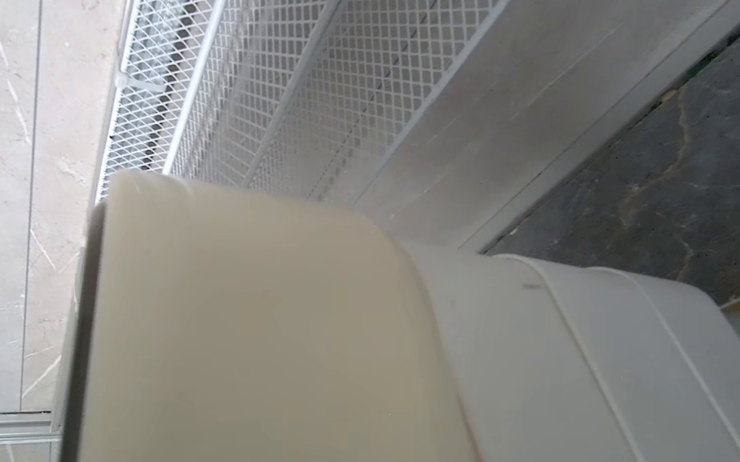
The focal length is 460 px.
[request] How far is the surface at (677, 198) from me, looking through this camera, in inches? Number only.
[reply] 18.0
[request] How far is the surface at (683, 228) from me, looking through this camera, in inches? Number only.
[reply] 17.7
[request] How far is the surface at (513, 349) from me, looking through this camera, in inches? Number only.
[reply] 5.6
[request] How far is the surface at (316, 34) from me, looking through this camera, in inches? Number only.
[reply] 7.7
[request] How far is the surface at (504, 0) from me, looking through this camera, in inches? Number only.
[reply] 9.2
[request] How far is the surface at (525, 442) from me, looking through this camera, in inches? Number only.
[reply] 4.9
